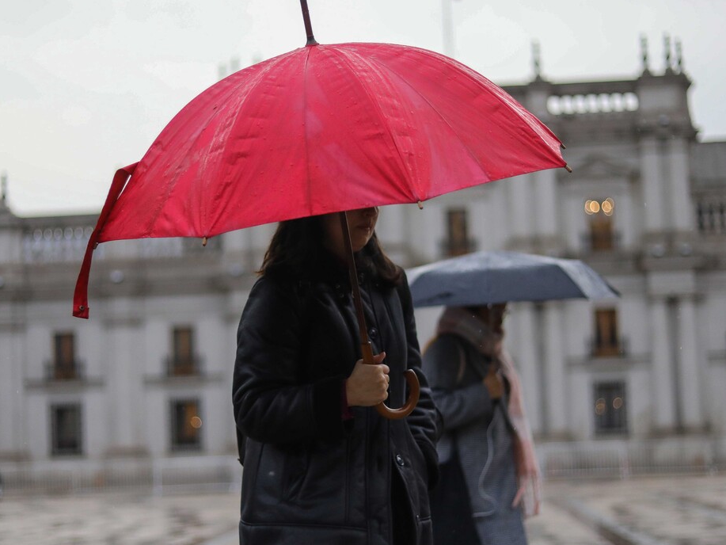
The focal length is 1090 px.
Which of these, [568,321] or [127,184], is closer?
[127,184]

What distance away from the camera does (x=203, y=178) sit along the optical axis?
9.91 feet

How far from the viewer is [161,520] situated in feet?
63.1

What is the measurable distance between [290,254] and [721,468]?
32745 mm

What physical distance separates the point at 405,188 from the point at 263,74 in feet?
2.37

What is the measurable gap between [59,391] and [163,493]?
7.24 m

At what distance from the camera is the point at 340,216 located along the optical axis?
312cm

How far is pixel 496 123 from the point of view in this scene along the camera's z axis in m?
3.20

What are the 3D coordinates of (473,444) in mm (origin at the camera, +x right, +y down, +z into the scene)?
(514, 798, 5038)

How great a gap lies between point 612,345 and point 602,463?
411 centimetres

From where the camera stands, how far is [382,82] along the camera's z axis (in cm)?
306

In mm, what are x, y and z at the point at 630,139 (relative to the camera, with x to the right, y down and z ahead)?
(8992, -4483, 36544)

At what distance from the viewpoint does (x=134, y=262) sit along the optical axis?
3733 centimetres

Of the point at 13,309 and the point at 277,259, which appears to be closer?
the point at 277,259

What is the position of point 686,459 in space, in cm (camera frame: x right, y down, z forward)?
(1014, 588, 3404)

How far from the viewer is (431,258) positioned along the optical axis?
37195 mm

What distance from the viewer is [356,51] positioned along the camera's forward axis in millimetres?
3246

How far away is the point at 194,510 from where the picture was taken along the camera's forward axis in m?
22.2

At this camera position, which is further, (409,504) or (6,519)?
(6,519)

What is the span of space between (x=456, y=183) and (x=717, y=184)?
35.5 meters

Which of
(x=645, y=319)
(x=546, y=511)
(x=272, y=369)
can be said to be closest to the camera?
(x=272, y=369)

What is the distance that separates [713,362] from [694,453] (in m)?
3.22

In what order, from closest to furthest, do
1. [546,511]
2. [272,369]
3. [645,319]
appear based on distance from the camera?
[272,369] → [546,511] → [645,319]
